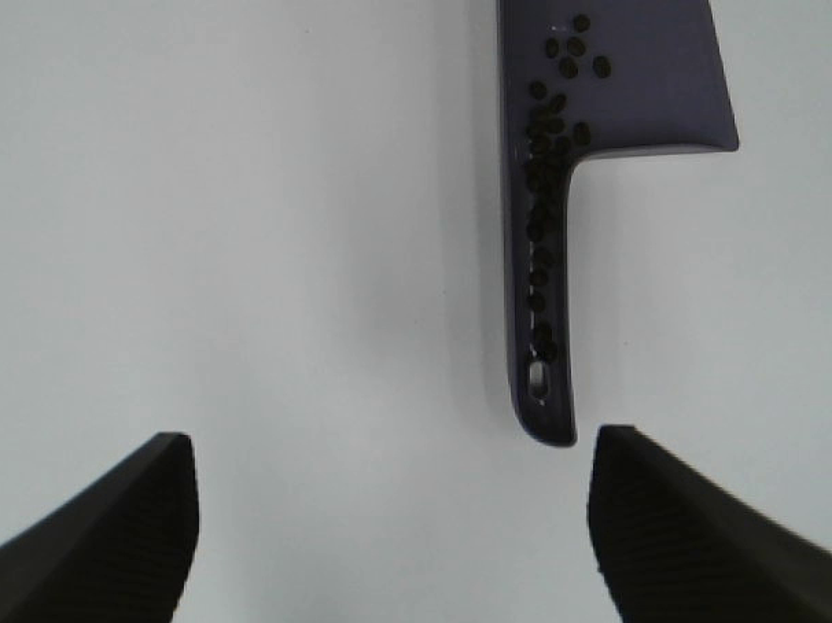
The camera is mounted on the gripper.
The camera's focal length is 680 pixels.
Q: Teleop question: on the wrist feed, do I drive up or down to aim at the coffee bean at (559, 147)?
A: up
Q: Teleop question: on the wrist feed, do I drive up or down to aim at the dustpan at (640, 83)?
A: up
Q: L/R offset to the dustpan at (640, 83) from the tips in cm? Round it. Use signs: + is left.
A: -13
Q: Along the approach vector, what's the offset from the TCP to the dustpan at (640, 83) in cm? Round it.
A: 25
